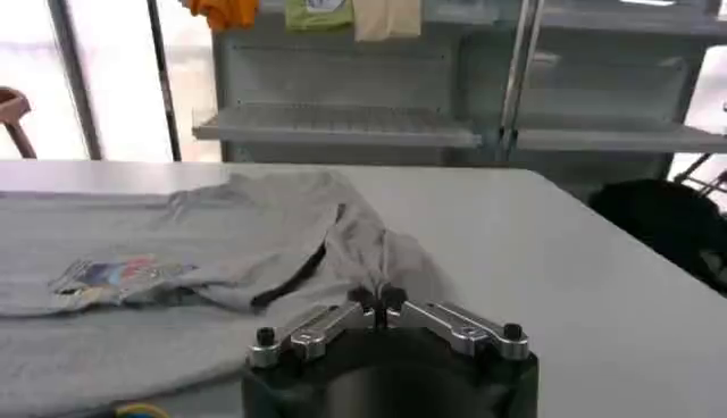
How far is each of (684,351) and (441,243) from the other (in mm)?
225

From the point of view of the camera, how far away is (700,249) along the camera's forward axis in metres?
1.166

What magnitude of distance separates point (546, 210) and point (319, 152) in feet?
3.753

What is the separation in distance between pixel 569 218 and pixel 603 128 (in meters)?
1.114

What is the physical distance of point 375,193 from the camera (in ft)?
1.817

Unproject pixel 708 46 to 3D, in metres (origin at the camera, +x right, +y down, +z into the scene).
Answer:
(1.353, -0.675, 1.485)

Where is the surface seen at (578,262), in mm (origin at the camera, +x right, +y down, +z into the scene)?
(226, 50, 400)

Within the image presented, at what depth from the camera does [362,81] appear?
1.475 metres

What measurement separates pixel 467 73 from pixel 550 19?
1.139 ft

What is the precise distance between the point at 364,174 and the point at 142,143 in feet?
5.132

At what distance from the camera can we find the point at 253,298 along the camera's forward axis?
0.941 ft

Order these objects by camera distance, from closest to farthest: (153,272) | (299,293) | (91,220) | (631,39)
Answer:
(299,293) → (153,272) → (91,220) → (631,39)

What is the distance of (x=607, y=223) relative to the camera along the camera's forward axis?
19.48 inches

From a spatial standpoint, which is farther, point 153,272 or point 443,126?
point 443,126

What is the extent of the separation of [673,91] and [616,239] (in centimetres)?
158.0

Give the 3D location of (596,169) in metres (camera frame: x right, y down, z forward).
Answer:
(1.016, -0.205, 1.656)

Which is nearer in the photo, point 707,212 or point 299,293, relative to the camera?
point 299,293

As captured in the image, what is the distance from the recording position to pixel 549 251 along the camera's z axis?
42.1 centimetres

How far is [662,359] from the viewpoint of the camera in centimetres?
27.7

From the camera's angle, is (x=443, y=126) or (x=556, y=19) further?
(x=443, y=126)

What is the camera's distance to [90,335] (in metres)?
0.268

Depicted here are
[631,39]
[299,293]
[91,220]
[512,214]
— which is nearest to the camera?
[299,293]

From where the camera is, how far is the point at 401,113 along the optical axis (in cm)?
144.8
